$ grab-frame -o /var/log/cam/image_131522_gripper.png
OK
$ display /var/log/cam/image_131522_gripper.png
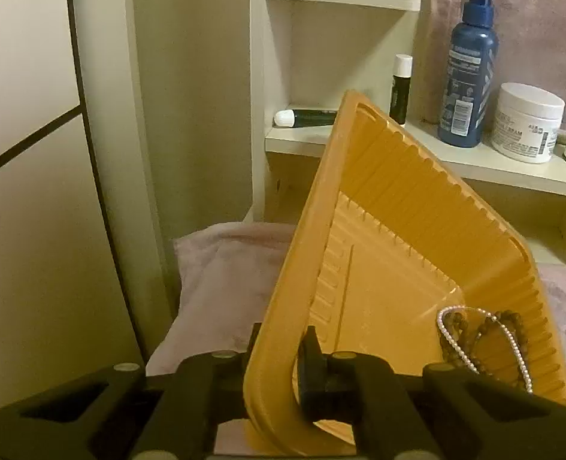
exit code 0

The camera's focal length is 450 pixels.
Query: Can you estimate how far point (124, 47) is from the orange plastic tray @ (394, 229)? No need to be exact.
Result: 32 cm
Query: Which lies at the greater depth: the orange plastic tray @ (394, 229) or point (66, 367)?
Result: Point (66, 367)
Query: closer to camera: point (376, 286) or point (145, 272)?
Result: Point (376, 286)
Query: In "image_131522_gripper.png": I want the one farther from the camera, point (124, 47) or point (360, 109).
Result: Point (124, 47)
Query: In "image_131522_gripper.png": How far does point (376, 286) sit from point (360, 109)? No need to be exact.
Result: 12 cm
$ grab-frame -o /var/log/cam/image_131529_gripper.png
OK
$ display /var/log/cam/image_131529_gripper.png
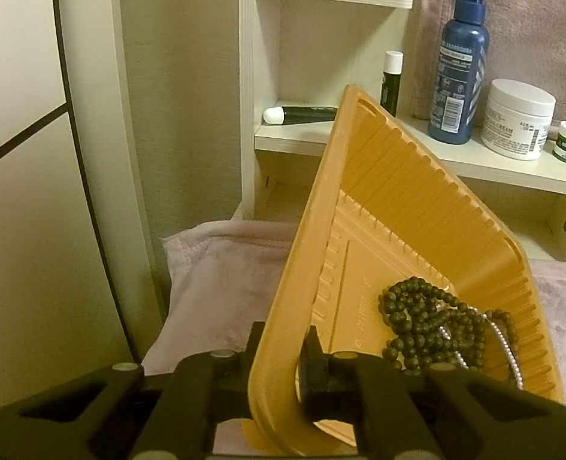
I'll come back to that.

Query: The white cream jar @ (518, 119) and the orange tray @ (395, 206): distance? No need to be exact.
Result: 14 cm
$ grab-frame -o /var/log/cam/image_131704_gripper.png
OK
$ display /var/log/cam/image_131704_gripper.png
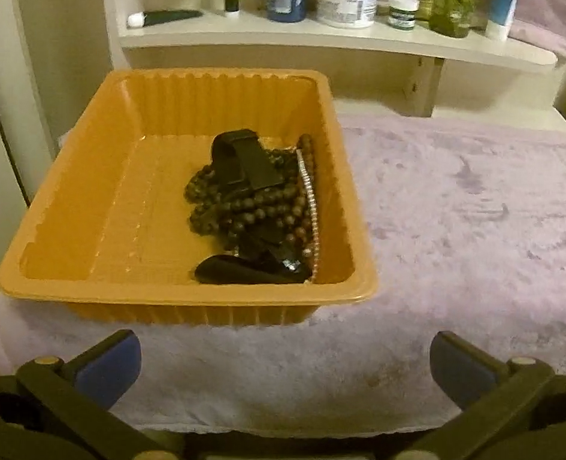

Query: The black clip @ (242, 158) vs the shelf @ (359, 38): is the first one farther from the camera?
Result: No
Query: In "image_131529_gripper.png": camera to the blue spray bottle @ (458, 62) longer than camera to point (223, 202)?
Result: No
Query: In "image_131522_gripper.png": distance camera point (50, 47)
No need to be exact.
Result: 37 cm
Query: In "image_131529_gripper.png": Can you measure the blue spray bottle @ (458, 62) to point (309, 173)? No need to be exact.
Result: 19 cm
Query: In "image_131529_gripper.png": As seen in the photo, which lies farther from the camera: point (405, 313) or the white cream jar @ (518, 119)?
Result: The white cream jar @ (518, 119)
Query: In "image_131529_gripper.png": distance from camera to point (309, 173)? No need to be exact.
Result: 46 cm
